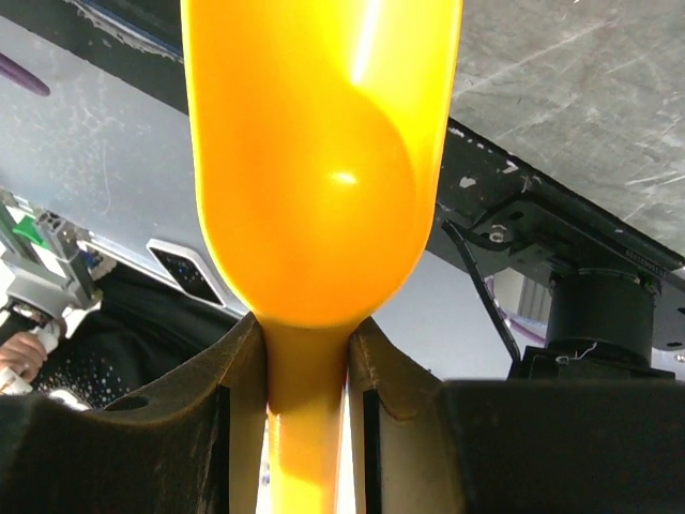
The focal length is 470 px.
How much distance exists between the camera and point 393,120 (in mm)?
107

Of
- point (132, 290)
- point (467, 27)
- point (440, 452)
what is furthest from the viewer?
point (132, 290)

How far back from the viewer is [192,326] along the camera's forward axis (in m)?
1.058

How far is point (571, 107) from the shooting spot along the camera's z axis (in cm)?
24.0

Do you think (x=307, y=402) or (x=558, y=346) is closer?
(x=307, y=402)

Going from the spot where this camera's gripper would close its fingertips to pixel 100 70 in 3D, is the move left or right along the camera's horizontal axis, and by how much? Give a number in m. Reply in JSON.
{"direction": "left", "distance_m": 0.172}

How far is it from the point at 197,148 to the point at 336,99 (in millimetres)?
36

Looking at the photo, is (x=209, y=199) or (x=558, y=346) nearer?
(x=209, y=199)

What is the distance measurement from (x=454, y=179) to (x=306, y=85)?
0.221 m

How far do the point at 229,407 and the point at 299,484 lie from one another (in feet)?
0.253

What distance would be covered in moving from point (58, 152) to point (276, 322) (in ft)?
1.574

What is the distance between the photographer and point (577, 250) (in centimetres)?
31.8

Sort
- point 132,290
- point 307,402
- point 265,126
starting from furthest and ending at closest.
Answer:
point 132,290, point 307,402, point 265,126

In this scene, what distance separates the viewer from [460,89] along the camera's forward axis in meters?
0.253

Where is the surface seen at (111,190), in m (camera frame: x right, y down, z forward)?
(-0.259, -0.075, 0.512)

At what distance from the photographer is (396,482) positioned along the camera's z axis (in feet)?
0.199

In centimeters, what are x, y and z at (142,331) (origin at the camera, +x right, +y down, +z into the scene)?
(-47.9, 17.8, 109.9)

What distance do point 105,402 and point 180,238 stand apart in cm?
74.2

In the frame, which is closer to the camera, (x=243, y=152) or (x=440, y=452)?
(x=440, y=452)

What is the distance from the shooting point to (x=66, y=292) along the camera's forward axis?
89.7 cm

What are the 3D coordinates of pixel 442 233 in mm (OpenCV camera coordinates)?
(77, -18, 362)

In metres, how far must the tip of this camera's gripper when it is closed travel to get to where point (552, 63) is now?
0.173

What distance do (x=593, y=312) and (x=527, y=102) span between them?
0.142 metres

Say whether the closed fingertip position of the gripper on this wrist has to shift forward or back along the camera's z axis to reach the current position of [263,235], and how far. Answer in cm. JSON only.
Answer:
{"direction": "back", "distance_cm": 2.9}

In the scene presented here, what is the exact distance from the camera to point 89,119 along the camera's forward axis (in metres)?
0.405

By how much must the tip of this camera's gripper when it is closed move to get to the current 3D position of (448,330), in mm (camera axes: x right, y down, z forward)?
(124, 61, 354)

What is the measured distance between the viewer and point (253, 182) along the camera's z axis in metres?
0.117
